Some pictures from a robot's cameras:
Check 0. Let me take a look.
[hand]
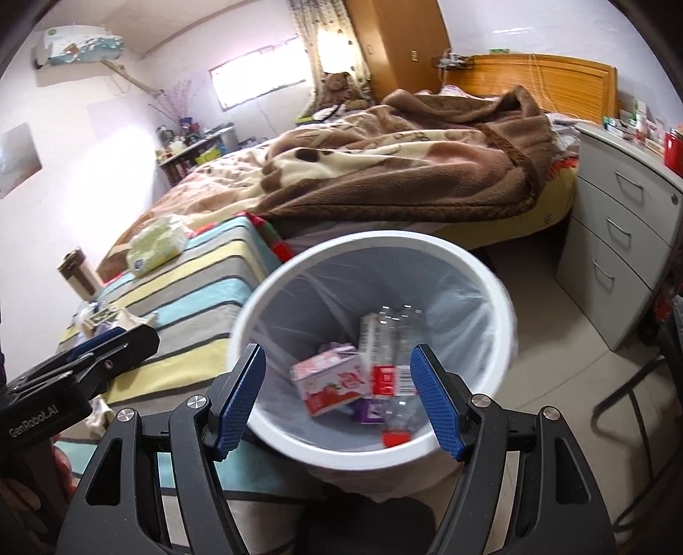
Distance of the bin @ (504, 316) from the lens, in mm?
164 mm.
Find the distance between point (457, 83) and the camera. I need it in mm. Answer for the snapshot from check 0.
1229 mm.
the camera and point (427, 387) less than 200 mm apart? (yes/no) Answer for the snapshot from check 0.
Yes.
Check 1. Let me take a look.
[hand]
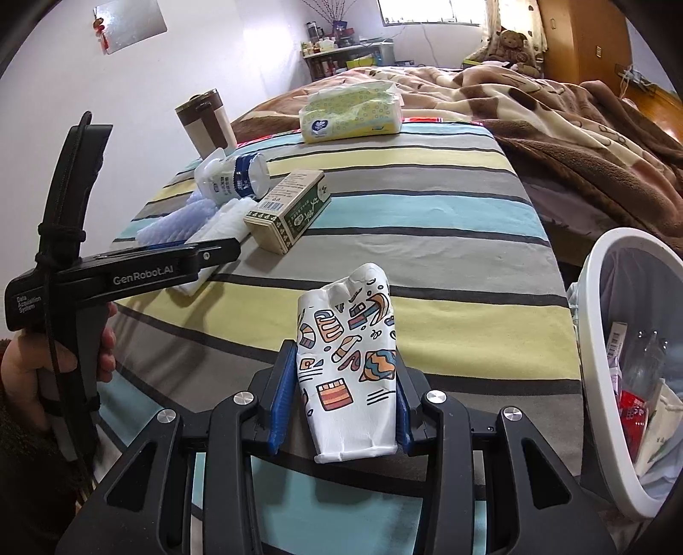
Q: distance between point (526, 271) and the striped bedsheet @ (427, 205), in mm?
91 mm.
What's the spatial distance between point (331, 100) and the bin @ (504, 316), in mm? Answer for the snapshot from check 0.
2543 mm.
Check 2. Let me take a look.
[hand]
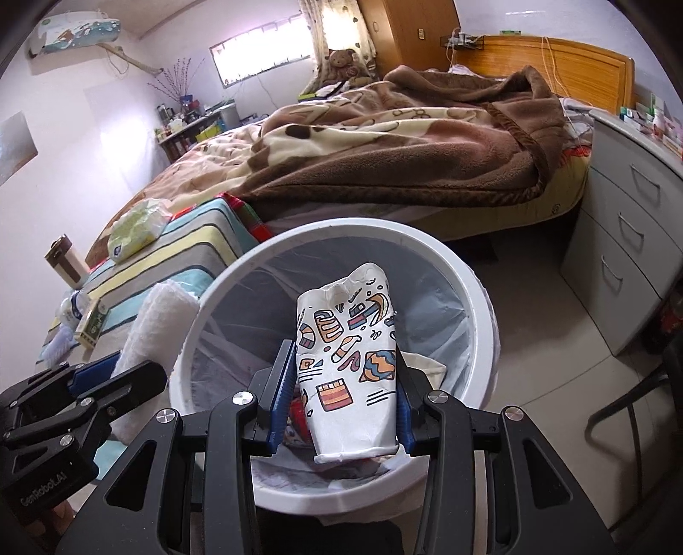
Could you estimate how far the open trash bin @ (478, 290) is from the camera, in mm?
154 mm.
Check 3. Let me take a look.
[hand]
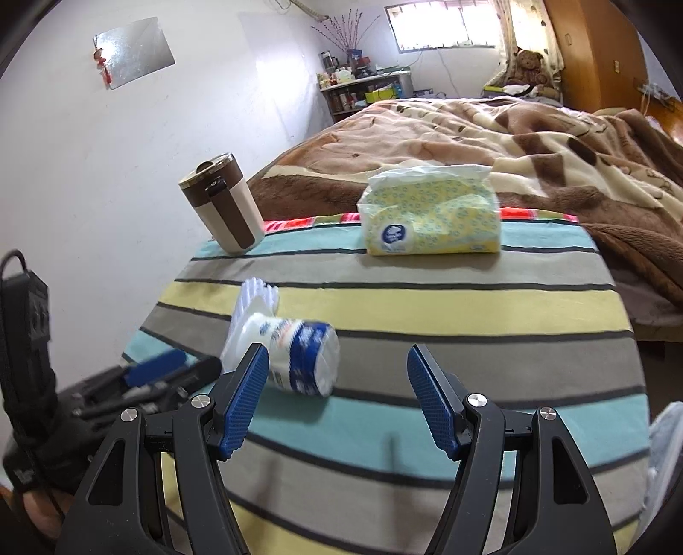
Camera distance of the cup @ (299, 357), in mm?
151 mm.
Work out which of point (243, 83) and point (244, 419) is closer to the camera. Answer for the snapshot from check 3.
Point (244, 419).
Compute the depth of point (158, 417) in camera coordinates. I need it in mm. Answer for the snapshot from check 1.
62 mm.
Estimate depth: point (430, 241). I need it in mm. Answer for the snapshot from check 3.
224 mm.
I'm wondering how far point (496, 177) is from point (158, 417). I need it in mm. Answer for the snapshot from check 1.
283 mm.
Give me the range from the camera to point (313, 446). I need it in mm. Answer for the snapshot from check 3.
148 mm.
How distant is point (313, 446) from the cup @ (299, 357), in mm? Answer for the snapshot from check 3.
63 mm.
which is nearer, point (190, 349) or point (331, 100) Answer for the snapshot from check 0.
Point (190, 349).
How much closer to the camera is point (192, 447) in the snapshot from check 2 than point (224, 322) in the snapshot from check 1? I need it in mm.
98 mm.
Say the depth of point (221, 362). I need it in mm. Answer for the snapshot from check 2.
222 mm.
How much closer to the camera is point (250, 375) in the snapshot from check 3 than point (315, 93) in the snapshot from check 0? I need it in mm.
1875 mm.
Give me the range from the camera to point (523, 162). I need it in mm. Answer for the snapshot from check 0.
454 mm.
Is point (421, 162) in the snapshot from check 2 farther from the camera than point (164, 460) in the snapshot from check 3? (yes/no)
Yes.
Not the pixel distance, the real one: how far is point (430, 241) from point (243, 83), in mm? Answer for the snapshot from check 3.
1654 mm.
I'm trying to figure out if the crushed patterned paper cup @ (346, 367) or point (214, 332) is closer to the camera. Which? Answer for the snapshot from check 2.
The crushed patterned paper cup @ (346, 367).
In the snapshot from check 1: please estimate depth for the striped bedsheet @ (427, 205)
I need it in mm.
189 mm.
